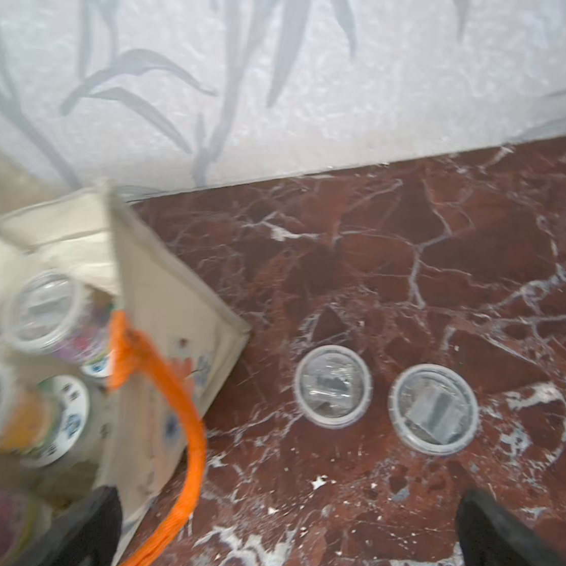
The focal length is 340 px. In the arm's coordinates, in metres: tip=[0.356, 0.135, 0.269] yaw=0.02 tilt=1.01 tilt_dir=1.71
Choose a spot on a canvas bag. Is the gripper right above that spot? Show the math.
Canvas bag: pixel (167, 326)
Where the gripper would land: (335, 518)
Error right in the picture ≈ -0.103 m
Error up in the picture ≈ 0.106 m
Picture right, in the arm's axes = (cos(yaw), sin(yaw)) = (cos(0.02), sin(0.02)) = (1.000, 0.020)
Picture up, in the arm's axes = (-sin(yaw), cos(yaw)) = (-0.020, 1.000)
Move = error right × picture right + error up × picture up = -0.103 × (1.000, 0.020) + 0.106 × (-0.020, 1.000) = (-0.105, 0.104) m
Target = tip + move = (0.356, 0.135) + (-0.105, 0.104) = (0.251, 0.239) m
Distance to move = √((-0.105)² + 0.104²) = 0.148 m
Lined up (within 0.02 m)? 0.148 ≥ 0.02, so no
